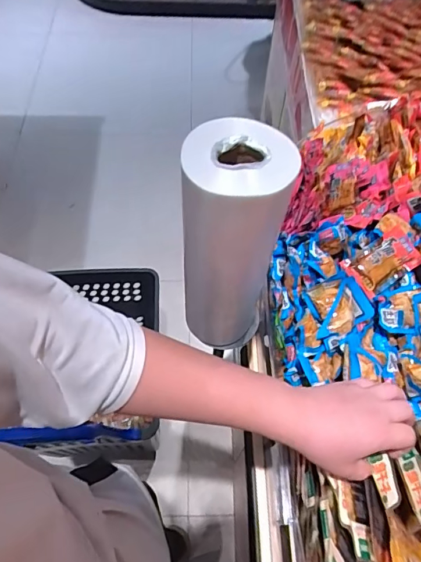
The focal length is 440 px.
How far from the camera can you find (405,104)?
799 mm

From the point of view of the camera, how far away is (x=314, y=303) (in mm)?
607

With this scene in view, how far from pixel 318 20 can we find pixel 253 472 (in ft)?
3.489

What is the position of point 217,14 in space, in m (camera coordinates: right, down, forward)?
(0.039, -1.549, 2.544)

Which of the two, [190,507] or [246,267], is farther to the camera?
[190,507]

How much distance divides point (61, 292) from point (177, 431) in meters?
1.192

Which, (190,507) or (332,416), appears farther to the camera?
(190,507)

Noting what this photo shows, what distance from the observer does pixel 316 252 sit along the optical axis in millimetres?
648

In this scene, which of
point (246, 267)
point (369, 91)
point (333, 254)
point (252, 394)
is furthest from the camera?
point (369, 91)

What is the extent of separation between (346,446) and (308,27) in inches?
41.02

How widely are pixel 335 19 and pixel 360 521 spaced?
114.7 centimetres

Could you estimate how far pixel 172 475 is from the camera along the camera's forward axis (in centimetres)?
138.5

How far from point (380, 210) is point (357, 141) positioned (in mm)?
220

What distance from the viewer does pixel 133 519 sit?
470 mm

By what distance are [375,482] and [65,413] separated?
33.1 cm

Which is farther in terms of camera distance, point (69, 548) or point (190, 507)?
point (190, 507)

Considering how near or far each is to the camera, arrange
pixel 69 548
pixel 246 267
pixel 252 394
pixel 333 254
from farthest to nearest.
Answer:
pixel 333 254
pixel 246 267
pixel 252 394
pixel 69 548

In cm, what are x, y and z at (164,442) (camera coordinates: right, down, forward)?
(-14.9, 52.1, 141.3)

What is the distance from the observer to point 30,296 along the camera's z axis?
0.332 metres

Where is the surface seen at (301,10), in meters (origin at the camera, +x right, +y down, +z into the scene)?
(0.256, -0.759, 1.230)

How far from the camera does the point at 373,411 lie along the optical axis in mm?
443

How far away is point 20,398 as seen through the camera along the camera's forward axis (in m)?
0.359

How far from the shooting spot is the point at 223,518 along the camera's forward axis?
1.342m
